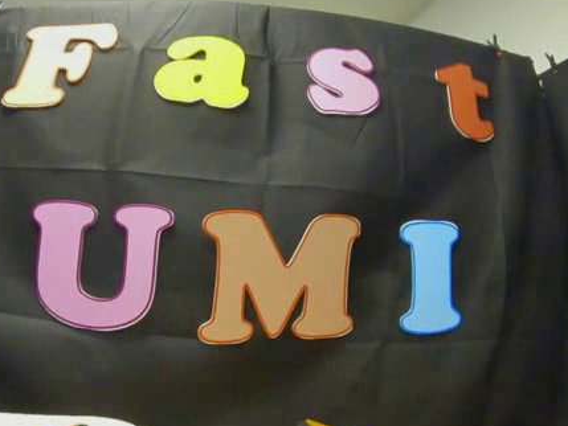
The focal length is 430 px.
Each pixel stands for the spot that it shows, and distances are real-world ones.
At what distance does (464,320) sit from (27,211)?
988 millimetres

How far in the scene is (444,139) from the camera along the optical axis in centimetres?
96.6

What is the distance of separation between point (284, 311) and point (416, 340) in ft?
0.992

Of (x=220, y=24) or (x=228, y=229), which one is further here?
(x=220, y=24)

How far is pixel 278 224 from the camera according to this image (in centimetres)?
85.9

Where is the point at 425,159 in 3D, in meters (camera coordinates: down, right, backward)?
(-0.143, 0.339, -0.945)

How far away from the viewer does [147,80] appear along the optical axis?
931 mm

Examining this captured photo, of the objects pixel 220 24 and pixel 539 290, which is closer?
pixel 539 290

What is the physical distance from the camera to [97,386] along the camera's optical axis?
28.26 inches

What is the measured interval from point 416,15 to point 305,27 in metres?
1.728

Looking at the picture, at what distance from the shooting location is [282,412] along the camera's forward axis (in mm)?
791

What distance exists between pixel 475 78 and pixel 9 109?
124.0 cm

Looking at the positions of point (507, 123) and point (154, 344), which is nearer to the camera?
point (154, 344)

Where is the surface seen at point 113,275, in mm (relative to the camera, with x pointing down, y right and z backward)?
(143, -336, -770)

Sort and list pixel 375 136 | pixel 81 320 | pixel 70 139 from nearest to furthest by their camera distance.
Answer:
pixel 81 320, pixel 70 139, pixel 375 136

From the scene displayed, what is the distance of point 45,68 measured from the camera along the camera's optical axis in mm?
896

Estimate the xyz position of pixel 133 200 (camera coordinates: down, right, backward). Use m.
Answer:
(-0.031, -0.309, -0.819)

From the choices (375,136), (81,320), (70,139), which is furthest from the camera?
(375,136)

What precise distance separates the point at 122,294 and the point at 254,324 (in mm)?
275

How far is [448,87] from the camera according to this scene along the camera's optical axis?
3.316 ft

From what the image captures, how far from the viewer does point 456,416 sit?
77.8 centimetres

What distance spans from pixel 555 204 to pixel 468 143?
0.914 feet

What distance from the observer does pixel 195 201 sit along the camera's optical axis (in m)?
0.844
